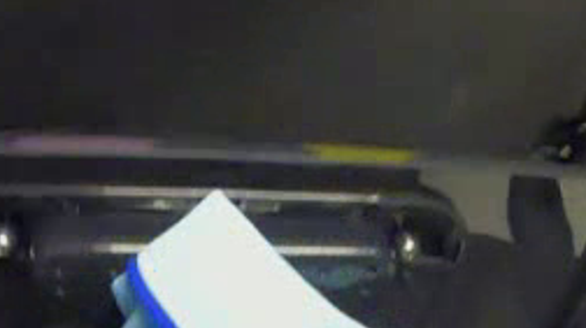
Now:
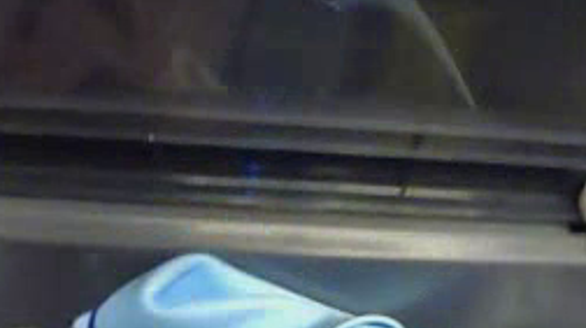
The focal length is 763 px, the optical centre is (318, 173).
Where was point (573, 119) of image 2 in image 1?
out of view
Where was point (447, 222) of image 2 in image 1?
out of view
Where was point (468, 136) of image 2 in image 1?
out of view
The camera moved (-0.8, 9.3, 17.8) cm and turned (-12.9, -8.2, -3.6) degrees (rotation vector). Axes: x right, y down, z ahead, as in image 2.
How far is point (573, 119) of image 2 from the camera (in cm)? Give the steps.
Same point in image 1: out of view, so can't triangulate
Depth by eye ~ 22.8 cm
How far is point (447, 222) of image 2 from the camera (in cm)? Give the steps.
Same point in image 1: out of view, so can't triangulate
Depth by eye ~ 24.5 cm
